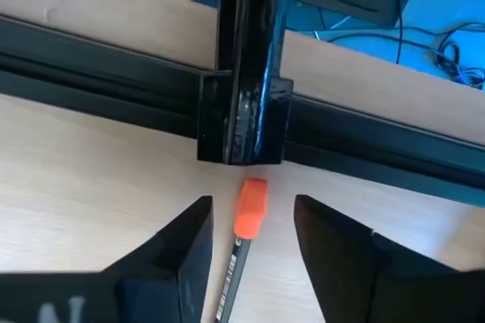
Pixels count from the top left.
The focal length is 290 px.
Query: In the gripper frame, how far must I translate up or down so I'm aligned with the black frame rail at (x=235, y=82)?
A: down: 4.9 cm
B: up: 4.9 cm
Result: B
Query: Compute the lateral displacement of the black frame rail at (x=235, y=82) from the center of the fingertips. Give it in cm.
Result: Left: 0.8 cm
